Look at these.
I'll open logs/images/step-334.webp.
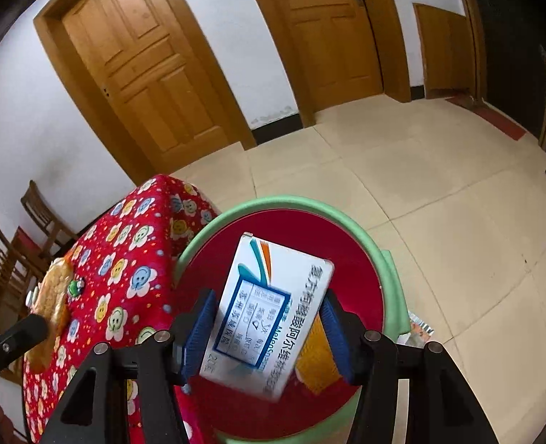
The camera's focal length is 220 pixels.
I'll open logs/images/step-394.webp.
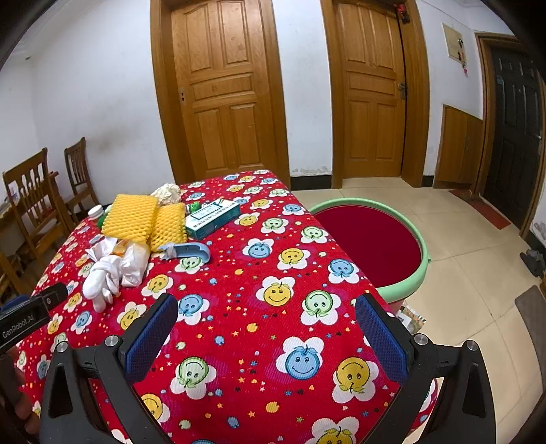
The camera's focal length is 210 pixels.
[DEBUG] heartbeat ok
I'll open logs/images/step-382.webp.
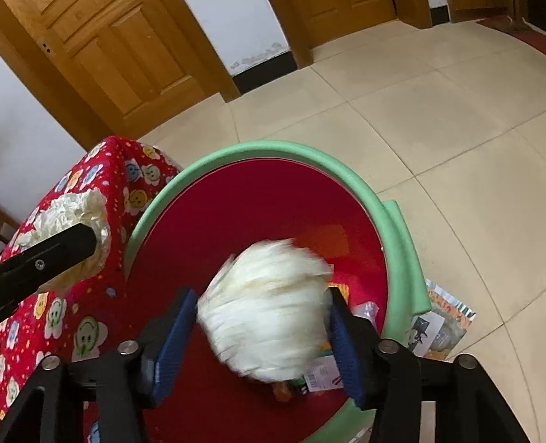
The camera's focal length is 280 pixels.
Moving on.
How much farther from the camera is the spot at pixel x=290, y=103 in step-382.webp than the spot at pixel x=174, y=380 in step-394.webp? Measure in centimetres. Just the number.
108.3
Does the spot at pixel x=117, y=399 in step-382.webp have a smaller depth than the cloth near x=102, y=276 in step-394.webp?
Yes
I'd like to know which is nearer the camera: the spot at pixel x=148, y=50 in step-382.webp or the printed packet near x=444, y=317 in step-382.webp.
printed packet near x=444, y=317 in step-382.webp
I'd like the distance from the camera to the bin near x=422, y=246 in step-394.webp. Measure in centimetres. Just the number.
26.8
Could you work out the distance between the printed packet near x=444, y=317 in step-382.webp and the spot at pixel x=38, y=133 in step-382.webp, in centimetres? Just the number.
197.8
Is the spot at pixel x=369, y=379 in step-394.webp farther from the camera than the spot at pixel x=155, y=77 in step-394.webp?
No
